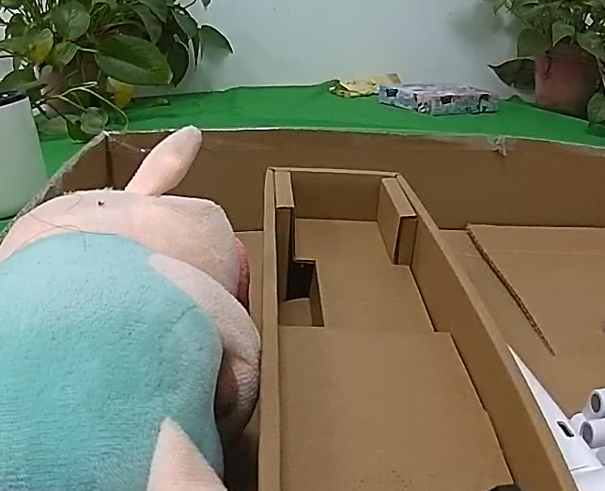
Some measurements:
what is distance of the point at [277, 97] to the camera 106.1 centimeters
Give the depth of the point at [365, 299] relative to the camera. 25.7 centimeters
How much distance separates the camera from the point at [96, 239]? 15.3 centimeters
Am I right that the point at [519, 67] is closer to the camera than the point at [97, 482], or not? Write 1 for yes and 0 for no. 0
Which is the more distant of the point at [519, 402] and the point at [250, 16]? the point at [250, 16]
